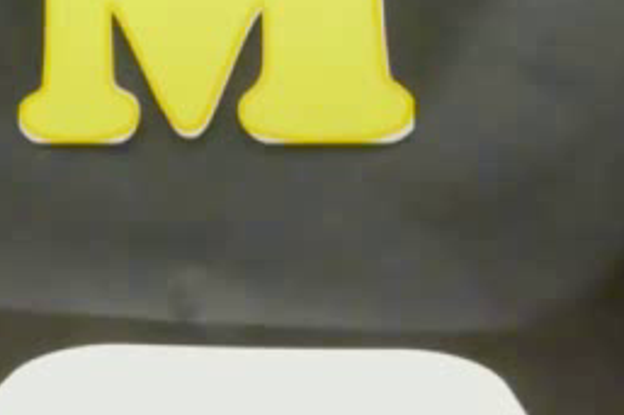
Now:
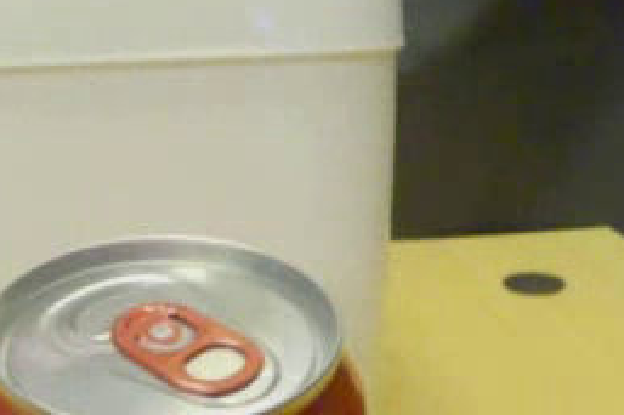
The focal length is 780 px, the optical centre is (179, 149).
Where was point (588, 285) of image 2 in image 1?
out of view
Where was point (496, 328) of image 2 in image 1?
out of view
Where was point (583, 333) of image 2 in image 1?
out of view
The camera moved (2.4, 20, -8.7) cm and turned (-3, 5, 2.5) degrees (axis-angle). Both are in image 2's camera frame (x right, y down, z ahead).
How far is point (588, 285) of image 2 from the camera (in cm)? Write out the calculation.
Match in image 1: out of view, so can't triangulate
Depth: about 58.5 cm
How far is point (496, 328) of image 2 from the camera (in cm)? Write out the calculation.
Match in image 1: out of view, so can't triangulate
Depth: about 53.0 cm
